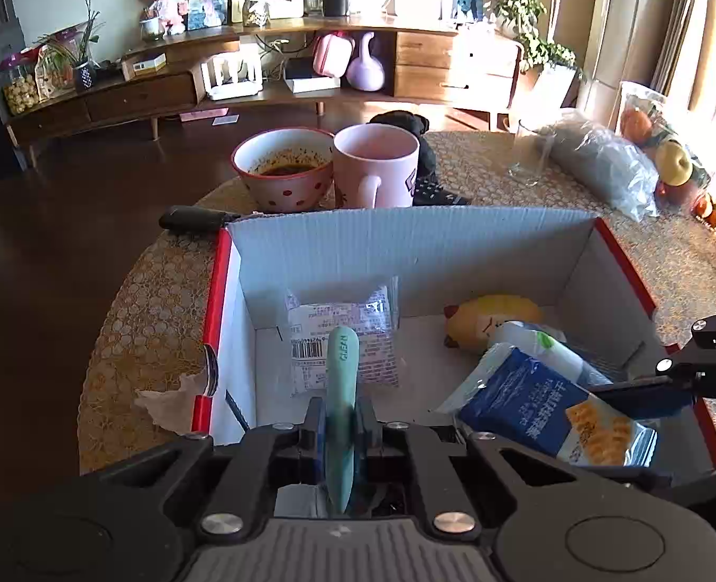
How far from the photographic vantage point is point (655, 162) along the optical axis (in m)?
0.47

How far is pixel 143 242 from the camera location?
1197 mm

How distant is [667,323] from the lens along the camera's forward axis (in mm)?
335

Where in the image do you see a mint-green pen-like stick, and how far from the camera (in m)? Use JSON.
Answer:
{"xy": [342, 378], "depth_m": 0.141}

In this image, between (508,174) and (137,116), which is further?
(137,116)

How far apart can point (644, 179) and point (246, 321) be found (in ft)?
1.71

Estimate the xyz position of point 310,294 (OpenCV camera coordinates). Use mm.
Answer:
(-35, 3, 291)

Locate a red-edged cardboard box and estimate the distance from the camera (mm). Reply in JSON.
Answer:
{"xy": [411, 239], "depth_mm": 270}

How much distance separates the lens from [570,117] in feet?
1.72

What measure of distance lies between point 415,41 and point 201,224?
136.2 cm

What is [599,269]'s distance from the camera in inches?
10.48

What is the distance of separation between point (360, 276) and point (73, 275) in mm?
1259

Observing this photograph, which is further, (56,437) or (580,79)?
(580,79)

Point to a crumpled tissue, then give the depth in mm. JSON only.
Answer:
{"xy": [168, 405], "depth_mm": 241}

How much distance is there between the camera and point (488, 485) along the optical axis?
71 mm

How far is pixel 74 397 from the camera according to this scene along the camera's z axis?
0.82 meters

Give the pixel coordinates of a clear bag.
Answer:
(601,165)

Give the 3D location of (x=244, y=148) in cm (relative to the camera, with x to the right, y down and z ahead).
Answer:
(-12.6, -16.2, 41.4)

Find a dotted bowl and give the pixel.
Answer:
(284, 165)

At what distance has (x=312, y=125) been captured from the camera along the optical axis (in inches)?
66.54

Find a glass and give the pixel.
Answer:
(530,156)

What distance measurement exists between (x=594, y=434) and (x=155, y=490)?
153mm

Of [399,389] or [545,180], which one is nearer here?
[399,389]
